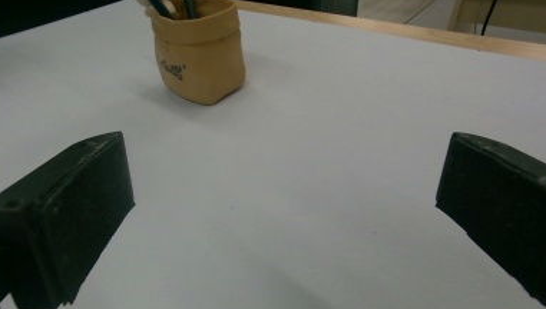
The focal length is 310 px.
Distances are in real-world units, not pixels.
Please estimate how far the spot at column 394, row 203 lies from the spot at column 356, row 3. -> 2.209 m.
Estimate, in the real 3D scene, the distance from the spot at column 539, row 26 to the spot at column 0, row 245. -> 1.640 m.
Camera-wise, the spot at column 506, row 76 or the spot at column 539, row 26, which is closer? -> The spot at column 506, row 76.
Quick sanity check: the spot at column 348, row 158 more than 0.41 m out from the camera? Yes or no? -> No.
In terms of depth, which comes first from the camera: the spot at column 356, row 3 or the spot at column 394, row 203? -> The spot at column 394, row 203.
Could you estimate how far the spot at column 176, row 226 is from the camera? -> 0.184 m.
